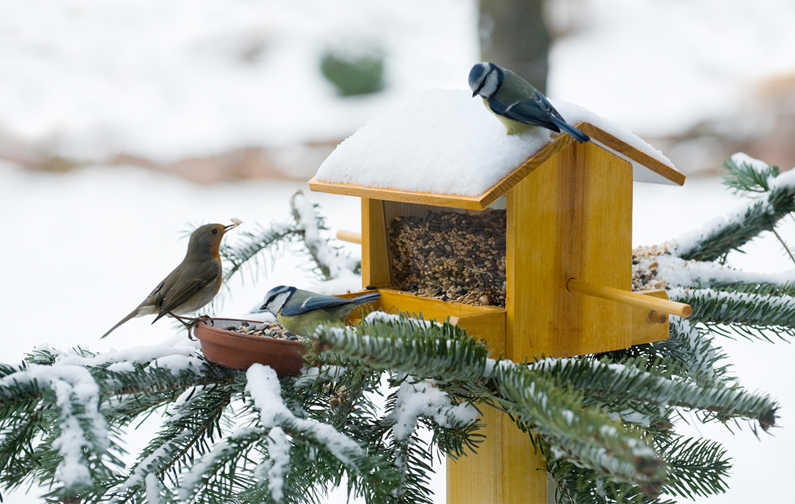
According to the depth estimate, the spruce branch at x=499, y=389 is 71.7 cm from the camera.
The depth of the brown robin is 87.1 cm.
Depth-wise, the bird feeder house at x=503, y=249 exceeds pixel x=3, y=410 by 16.2 cm.
